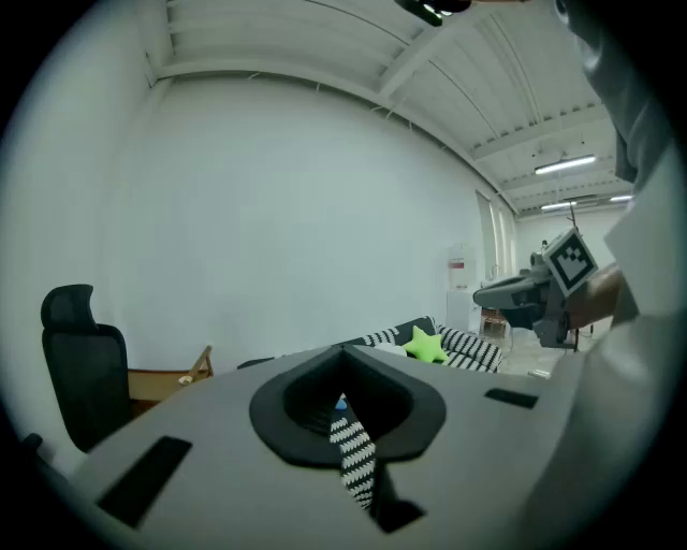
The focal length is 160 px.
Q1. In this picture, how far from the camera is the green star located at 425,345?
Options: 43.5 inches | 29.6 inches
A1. 43.5 inches

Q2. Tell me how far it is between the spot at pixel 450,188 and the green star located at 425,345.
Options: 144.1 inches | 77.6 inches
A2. 77.6 inches

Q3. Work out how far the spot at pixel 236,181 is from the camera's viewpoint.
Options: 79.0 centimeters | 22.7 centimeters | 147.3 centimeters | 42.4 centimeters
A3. 79.0 centimeters

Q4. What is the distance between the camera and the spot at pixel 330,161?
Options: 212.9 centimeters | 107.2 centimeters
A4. 107.2 centimeters

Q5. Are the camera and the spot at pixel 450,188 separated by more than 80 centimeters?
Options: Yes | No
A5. Yes

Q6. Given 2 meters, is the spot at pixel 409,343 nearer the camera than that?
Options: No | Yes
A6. Yes

